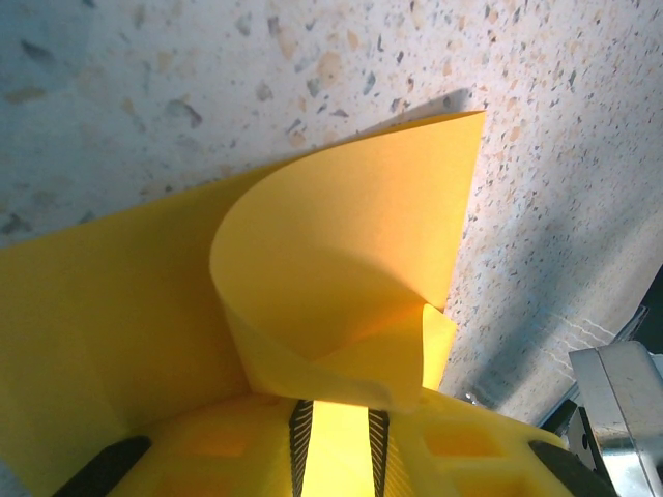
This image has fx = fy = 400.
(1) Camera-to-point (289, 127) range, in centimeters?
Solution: 6.0
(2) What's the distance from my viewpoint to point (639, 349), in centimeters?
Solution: 13.4
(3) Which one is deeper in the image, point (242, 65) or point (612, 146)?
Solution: point (612, 146)
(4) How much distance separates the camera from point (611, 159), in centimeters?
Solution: 16.7
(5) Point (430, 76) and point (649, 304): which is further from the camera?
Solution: point (649, 304)
